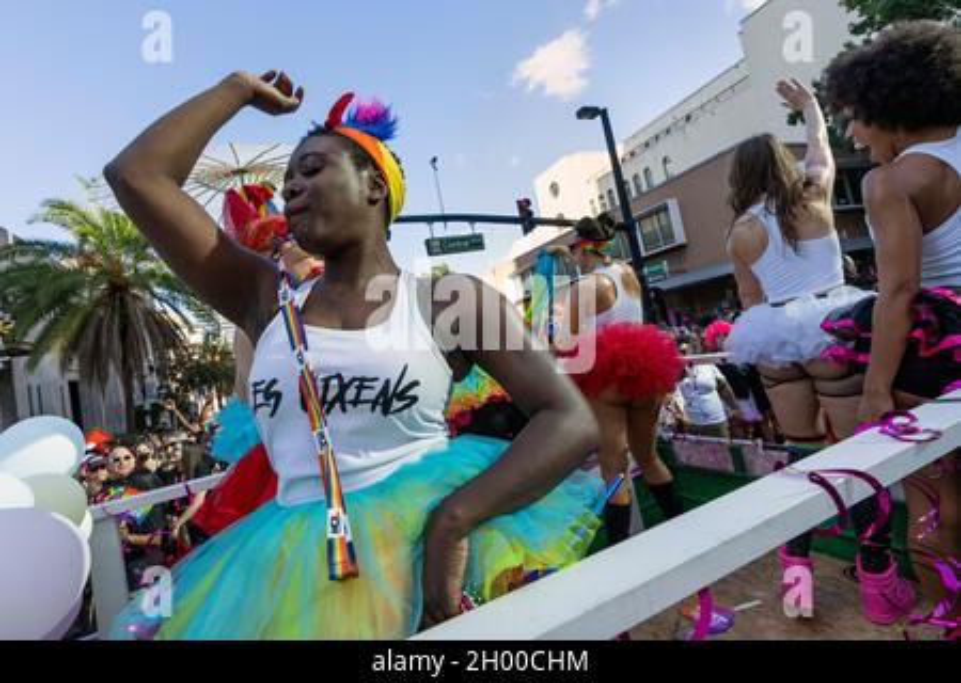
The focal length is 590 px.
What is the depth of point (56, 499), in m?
2.109
